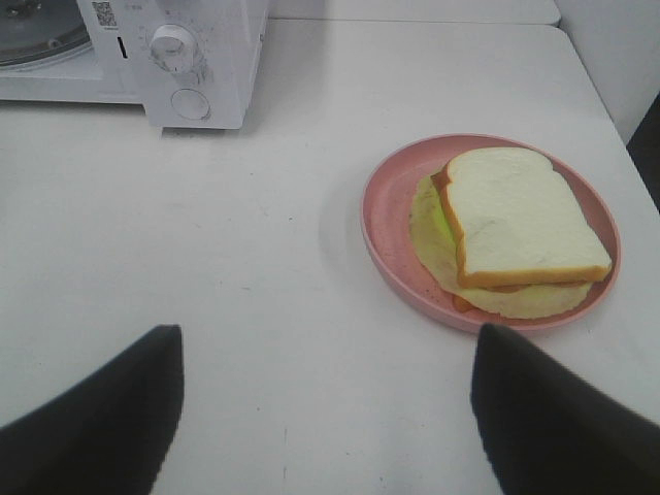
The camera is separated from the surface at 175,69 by 45 centimetres.
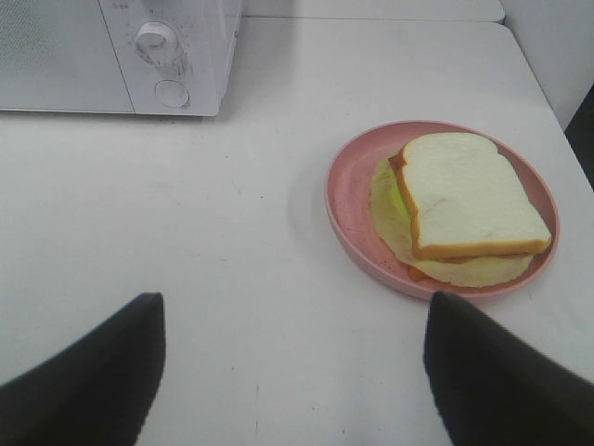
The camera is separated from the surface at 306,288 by 40 centimetres.
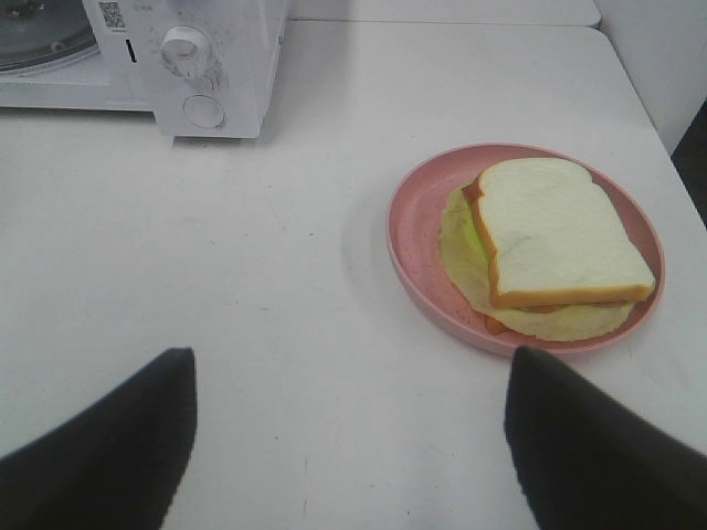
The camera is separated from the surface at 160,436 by 10 centimetres.
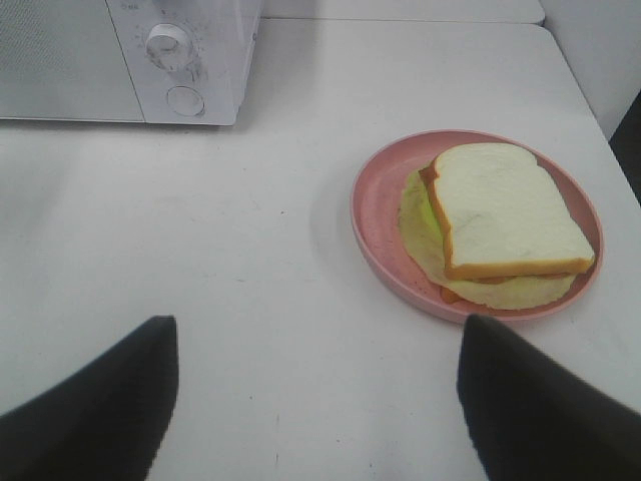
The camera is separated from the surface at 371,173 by 47 centimetres.
